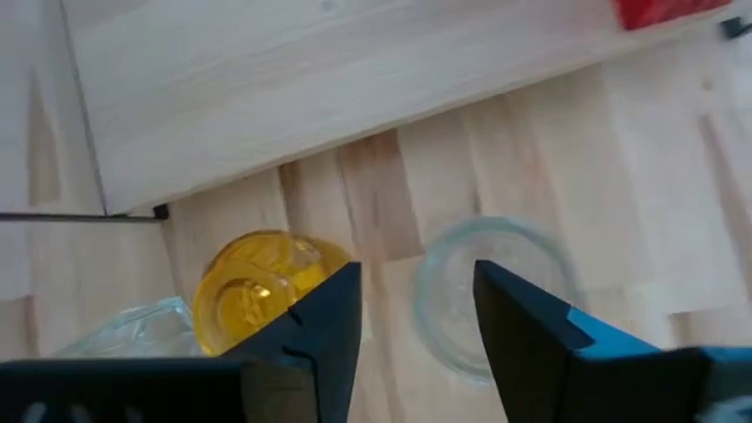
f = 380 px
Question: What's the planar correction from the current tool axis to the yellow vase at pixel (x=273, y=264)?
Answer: Left: 6.2 centimetres and down: 3.1 centimetres

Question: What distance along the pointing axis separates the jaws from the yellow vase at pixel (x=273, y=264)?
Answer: 6.4 centimetres

